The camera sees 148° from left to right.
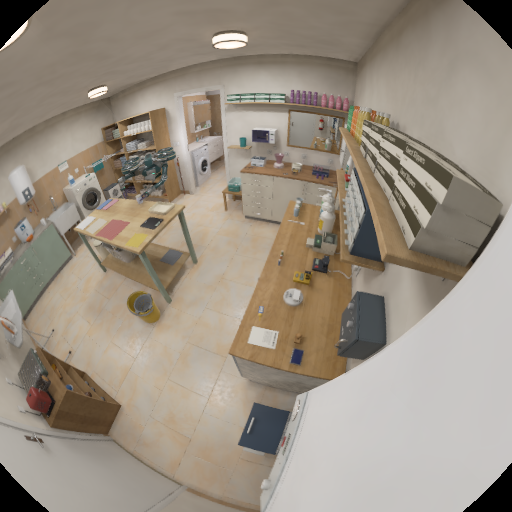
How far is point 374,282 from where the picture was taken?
85.3 centimetres

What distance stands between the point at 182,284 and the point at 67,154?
12.179ft

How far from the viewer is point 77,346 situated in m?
1.581

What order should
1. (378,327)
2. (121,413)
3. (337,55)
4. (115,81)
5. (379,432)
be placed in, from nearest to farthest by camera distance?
(379,432) → (378,327) → (121,413) → (337,55) → (115,81)

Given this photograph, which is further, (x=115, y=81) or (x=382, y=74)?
(x=115, y=81)

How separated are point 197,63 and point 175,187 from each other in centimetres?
254.9

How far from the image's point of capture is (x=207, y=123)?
4421mm

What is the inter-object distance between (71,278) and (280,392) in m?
3.581

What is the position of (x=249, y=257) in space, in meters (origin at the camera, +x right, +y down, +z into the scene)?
(-0.087, 0.020, 2.653)

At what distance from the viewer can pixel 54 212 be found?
2.340m

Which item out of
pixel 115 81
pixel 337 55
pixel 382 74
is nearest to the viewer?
pixel 382 74

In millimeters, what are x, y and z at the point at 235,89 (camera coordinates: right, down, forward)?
(-312, -2532, 2257)

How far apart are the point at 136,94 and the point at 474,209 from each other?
4.804m

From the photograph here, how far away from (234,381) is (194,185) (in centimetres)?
373.3

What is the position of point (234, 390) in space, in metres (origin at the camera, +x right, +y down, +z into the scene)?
(-0.193, 1.207, 1.489)

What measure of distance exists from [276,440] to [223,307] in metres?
1.502

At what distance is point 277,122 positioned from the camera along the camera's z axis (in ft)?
8.197

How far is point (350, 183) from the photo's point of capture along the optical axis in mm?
945

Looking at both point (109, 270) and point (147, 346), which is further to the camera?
point (109, 270)

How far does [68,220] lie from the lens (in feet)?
7.921

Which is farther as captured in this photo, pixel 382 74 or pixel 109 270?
pixel 109 270

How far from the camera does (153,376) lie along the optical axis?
151.8cm

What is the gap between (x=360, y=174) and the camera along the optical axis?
0.507 m
